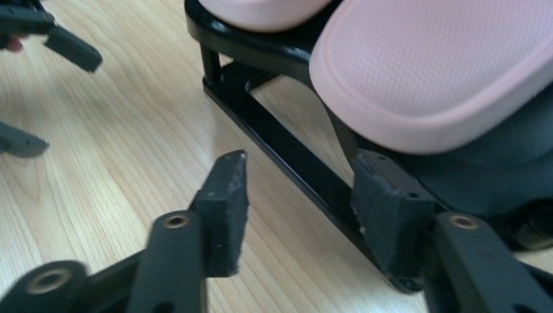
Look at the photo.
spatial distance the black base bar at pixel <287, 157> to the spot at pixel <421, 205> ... 0.176 m
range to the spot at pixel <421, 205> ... 0.072 m
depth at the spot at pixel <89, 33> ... 0.343 m
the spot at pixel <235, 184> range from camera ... 0.081 m
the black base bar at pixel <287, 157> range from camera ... 0.245 m
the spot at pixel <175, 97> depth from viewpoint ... 0.292 m
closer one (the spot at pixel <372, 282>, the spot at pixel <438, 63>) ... the spot at pixel <438, 63>
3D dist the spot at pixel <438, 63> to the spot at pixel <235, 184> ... 0.104 m
